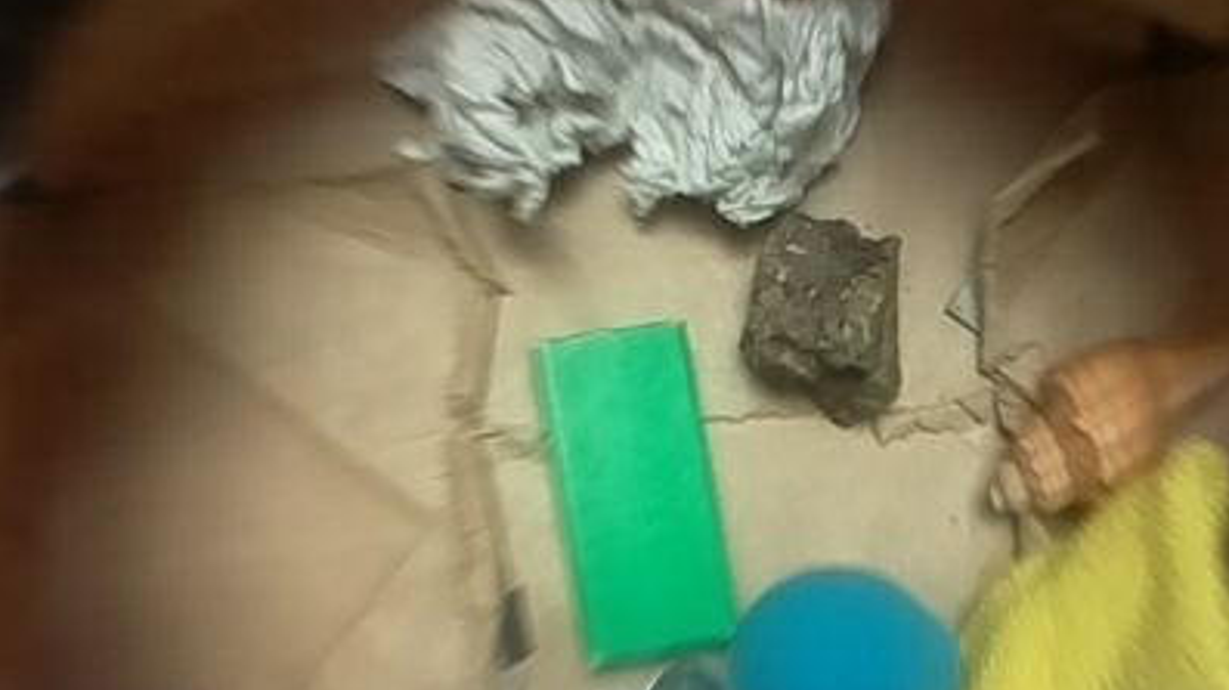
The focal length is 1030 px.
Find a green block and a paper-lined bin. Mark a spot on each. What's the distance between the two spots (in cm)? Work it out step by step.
Green block: at (636, 493), depth ≈ 19.4 cm
Paper-lined bin: at (187, 505), depth ≈ 20.4 cm
Gap across the image ≈ 9.1 cm
Depth gap = 20.4 - 19.4 = 1.0 cm
Straight-line distance = √(gap across the image² + depth gap²) = √(9.1² + 1.0²) = 9.2 cm
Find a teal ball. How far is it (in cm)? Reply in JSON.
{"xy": [846, 688], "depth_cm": 17.8}
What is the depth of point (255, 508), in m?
0.205
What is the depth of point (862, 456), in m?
0.212
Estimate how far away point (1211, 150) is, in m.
0.202
